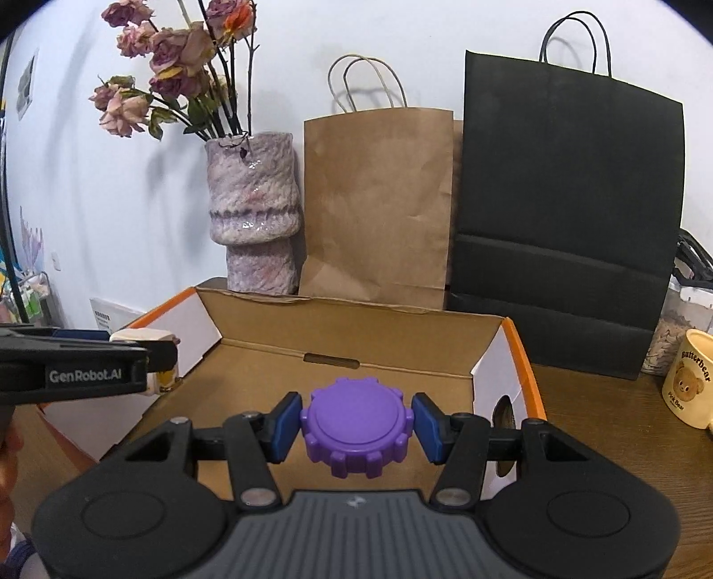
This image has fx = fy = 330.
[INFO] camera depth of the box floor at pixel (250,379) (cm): 31.2
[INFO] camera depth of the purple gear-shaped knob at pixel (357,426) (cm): 12.8
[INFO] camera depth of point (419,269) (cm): 38.5
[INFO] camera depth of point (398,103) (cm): 37.3
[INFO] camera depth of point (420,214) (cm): 36.4
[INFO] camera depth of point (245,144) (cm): 34.9
